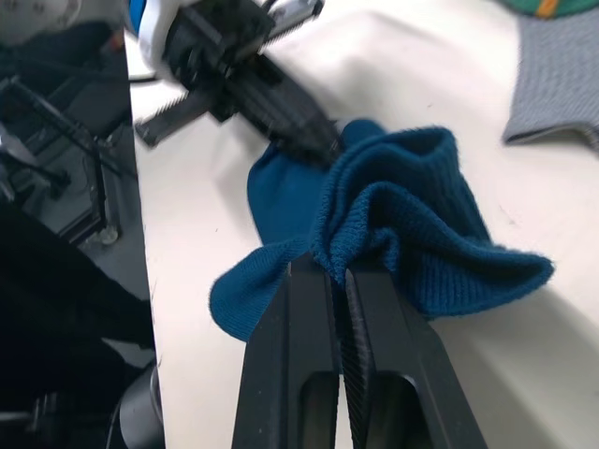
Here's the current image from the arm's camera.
- Looking at this photo, what's the depth of the spot at pixel [212, 242] in inches? Roughly is fine.
= 8
- Which is more close to camera, the spot at pixel [585, 152] or the spot at pixel [425, 358]?
= spot at pixel [425, 358]
- Need to know how much deeper the spot at pixel [393, 108] is than the spot at pixel [558, 361]. (in inches) Roughly is fine.
= 3
- Length of the straight line joining the spot at pixel [558, 361] and the spot at pixel [212, 242] in inches? Roughly is fine.
= 7
- Depth to the spot at pixel [122, 309], please. (in inches) Roughly is fine.
= 32
- What is the distance between the camera and the spot at pixel [363, 186] in inches? Roughly is fine.
= 4
